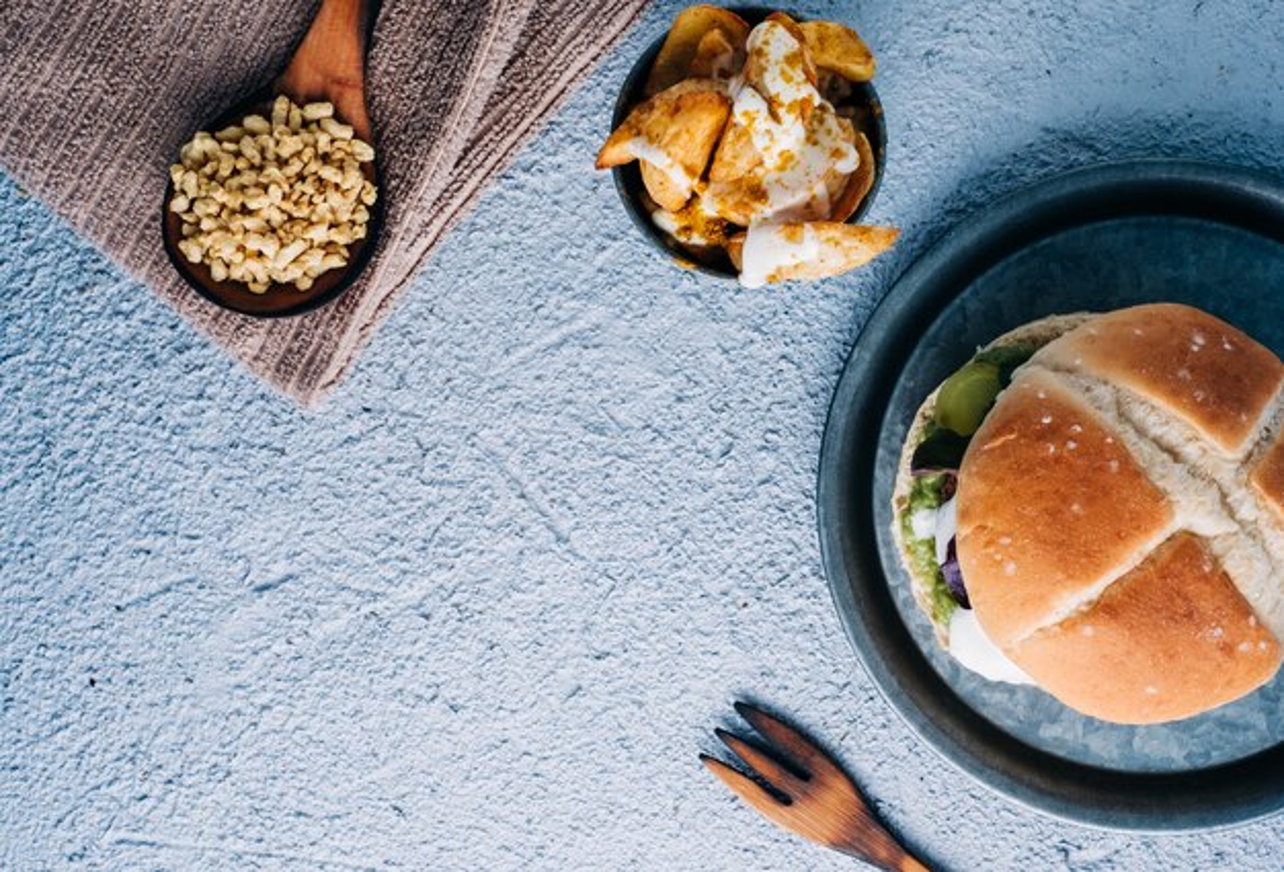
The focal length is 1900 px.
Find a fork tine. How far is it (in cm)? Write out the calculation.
Position in the image: (790, 741)
Edges: (737, 702), (848, 780)
Size in the image = sqrt((848 - 737)^2 + (780 - 702)^2) = 136 px
Real size ≈ 4.0 cm
Distance from the camera = focal length * real size / size in the image = 1900 * 4.0 / 136 = 55.9 cm
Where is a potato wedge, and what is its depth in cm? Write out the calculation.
Position in the image: (825, 249)
Edges: (741, 259), (899, 234)
Size in the image = sqrt((899 - 741)^2 + (259 - 234)^2) = 160 px
Real size ≈ 4.1 cm
Distance from the camera = focal length * real size / size in the image = 1900 * 4.1 / 160 = 48.7 cm
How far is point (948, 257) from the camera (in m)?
0.526
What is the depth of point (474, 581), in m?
0.561
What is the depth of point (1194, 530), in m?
0.476
